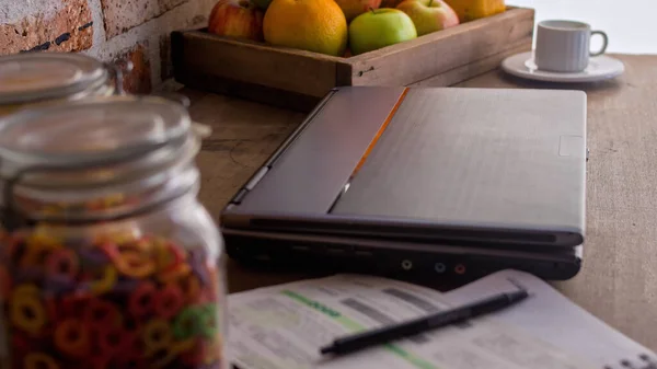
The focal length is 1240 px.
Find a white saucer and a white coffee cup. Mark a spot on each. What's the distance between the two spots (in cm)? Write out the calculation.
White saucer: pixel (585, 76), depth ≈ 125.0 cm
White coffee cup: pixel (565, 46), depth ≈ 127.5 cm
Difference across the image ≈ 3.6 cm
Depth difference = 127.5 − 125.0 = 2.5 cm
Distance = √(difference across the image² + depth difference²) = √(3.6² + 2.5²) = 4.4 cm
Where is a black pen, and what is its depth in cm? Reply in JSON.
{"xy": [423, 323], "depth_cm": 80.5}
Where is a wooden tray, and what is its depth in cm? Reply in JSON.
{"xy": [359, 69], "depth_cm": 112.3}
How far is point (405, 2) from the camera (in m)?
1.27
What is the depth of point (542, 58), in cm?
128.2
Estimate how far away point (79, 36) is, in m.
1.12
